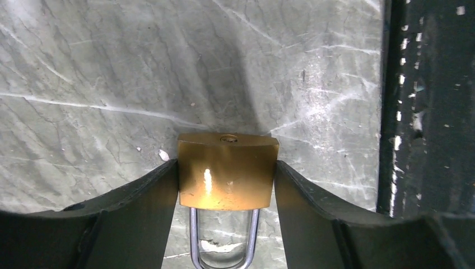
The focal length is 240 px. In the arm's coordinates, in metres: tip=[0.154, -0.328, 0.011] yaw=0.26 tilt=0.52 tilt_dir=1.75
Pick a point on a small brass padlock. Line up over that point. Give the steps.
Small brass padlock: at (227, 171)
Going straight down, the gripper lands at: (227, 164)
Gap right in the picture ≈ 0.000 m
Gap up in the picture ≈ 0.003 m
Picture right, in the arm's axes = (cos(yaw), sin(yaw)) = (cos(0.26), sin(0.26)) = (0.966, 0.257)
Picture up, in the arm's axes = (-sin(yaw), cos(yaw)) = (-0.257, 0.966)
Move = gap right × picture right + gap up × picture up = 0.000 × (0.966, 0.257) + 0.003 × (-0.257, 0.966) = (-0.001, 0.003) m
Target = tip + move = (0.154, -0.328) + (-0.001, 0.003) = (0.153, -0.325) m
Distance to move = √((-0.001)² + 0.003²) = 0.003 m
Lined up already (within 0.02 m)? 0.003 < 0.02, so yes
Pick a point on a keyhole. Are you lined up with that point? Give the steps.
Keyhole: at (228, 137)
Going straight down, the gripper lands at: (227, 164)
Gap right in the picture ≈ 0.001 m
Gap up in the picture ≈ 0.018 m
Picture right, in the arm's axes = (cos(yaw), sin(yaw)) = (cos(0.26), sin(0.26)) = (0.966, 0.257)
Picture up, in the arm's axes = (-sin(yaw), cos(yaw)) = (-0.257, 0.966)
Move = gap right × picture right + gap up × picture up = 0.001 × (0.966, 0.257) + 0.018 × (-0.257, 0.966) = (-0.004, 0.018) m
Target = tip + move = (0.154, -0.328) + (-0.004, 0.018) = (0.150, -0.310) m
Distance to move = √((-0.004)² + 0.018²) = 0.018 m
Lined up (within 0.02 m)? 0.018 < 0.02, so yes
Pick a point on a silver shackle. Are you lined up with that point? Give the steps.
Silver shackle: at (224, 246)
Going straight down, the gripper lands at: (227, 164)
Gap right in the picture ≈ -0.003 m
Gap up in the picture ≈ -0.075 m
Picture right, in the arm's axes = (cos(yaw), sin(yaw)) = (cos(0.26), sin(0.26)) = (0.966, 0.257)
Picture up, in the arm's axes = (-sin(yaw), cos(yaw)) = (-0.257, 0.966)
Move = gap right × picture right + gap up × picture up = -0.003 × (0.966, 0.257) + (-0.075) × (-0.257, 0.966) = (0.016, -0.073) m
Target = tip + move = (0.154, -0.328) + (0.016, -0.073) = (0.170, -0.401) m
Distance to move = √(0.016² + (-0.073)²) = 0.075 m
Lined up (within 0.02 m)? 0.075 ≥ 0.02, so no
